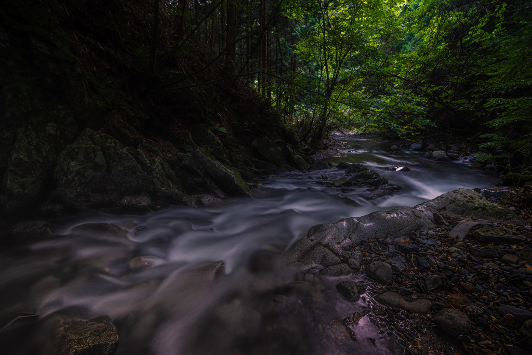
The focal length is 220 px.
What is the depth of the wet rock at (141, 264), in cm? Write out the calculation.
Edge pixels: (128, 266), (150, 262)
Physical size ≈ 29.7 cm
Apparent size = √((150 − 128)² + (266 − 262)²) = 22 px
Depth = focal length × physical size / apparent size = 220 × 29.7 / 22 = 297.0 cm
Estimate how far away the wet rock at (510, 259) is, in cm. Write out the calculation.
Edge pixels: (501, 258), (518, 259)
Physical size ≈ 18.3 cm
Apparent size = √((518 − 501)² + (259 − 258)²) = 17 px
Depth = focal length × physical size / apparent size = 220 × 18.3 / 17 = 236.8 cm
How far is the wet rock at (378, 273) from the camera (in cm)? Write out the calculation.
Edge pixels: (366, 272), (392, 272)
Physical size ≈ 29.4 cm
Apparent size = 392 − 366 = 26 px
Depth = focal length × physical size / apparent size = 220 × 29.4 / 26 = 248.8 cm
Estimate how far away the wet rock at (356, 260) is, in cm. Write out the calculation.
Edge pixels: (355, 251), (355, 271)
Physical size ≈ 24.9 cm
Apparent size = 271 − 251 = 20 px
Depth = focal length × physical size / apparent size = 220 × 24.9 / 20 = 273.9 cm
